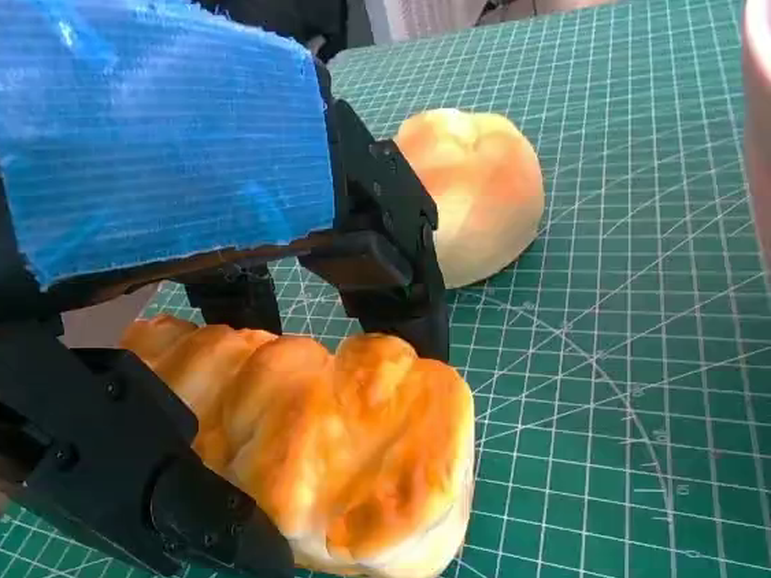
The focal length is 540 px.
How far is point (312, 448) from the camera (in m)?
0.113
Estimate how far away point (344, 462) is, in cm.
11.5
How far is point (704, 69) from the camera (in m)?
0.257
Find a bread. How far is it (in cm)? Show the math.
Pixel: (474, 162)
Edges: (452, 109), (506, 264)
Size in pixels = sqrt((506 - 452)^2 + (264 - 109)^2) = 164 px
Actual size: about 6.1 cm
Distance = focal length * actual size / size in pixels = 540 * 6.1 / 164 = 20.1 cm
